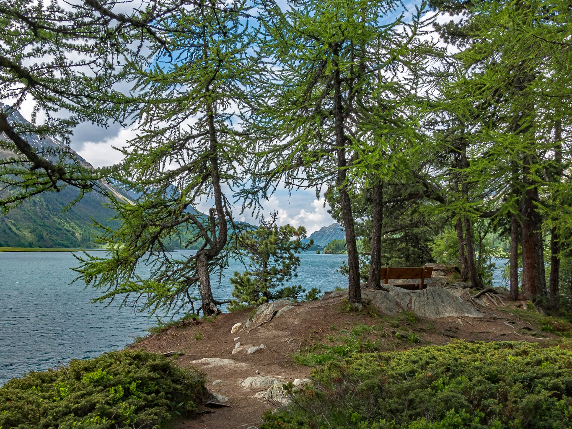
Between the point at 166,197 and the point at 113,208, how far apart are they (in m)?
3.58

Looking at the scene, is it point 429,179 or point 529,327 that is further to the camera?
point 429,179

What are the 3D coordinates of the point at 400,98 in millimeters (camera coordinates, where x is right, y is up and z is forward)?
(3109, 3144, 8967)

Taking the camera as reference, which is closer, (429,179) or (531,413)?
(531,413)

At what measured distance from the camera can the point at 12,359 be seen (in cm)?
1475

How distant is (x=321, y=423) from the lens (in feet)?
10.9

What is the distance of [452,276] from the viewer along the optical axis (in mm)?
16216

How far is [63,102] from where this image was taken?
432 centimetres

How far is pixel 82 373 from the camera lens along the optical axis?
14.1 feet

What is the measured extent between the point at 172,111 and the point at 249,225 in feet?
16.7

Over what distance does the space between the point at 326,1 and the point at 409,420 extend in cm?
824

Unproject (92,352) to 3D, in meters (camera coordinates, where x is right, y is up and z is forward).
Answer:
(-8.67, -6.23, 15.32)

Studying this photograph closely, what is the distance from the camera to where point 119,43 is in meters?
4.79

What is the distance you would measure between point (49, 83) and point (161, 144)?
705 cm

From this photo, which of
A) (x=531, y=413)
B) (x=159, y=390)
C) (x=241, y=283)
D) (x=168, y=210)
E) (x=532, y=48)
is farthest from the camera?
(x=241, y=283)

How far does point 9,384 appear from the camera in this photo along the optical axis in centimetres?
406

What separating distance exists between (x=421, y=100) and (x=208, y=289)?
8684 millimetres

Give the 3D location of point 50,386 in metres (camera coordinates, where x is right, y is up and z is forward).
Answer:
(-2.74, -2.00, 3.97)

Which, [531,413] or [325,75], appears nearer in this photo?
[531,413]

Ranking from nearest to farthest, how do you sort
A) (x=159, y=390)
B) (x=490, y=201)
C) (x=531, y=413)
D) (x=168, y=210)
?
(x=531, y=413) → (x=159, y=390) → (x=490, y=201) → (x=168, y=210)

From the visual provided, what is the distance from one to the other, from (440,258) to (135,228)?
67.8 feet

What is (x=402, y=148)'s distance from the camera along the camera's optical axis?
7.78m

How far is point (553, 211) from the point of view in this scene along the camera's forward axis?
5.73 m
